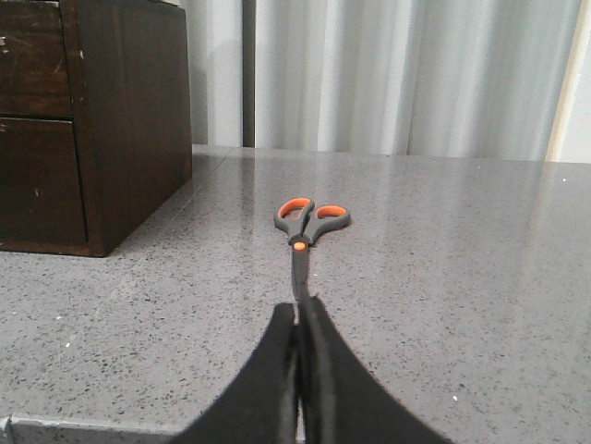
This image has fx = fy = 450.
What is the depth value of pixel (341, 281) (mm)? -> Roughly 360 mm
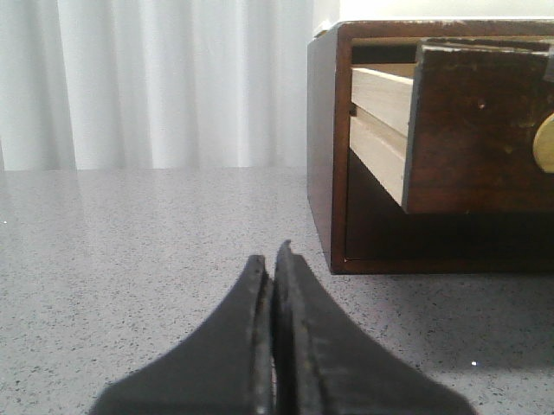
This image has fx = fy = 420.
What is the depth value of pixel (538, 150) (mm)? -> Roughly 194 mm
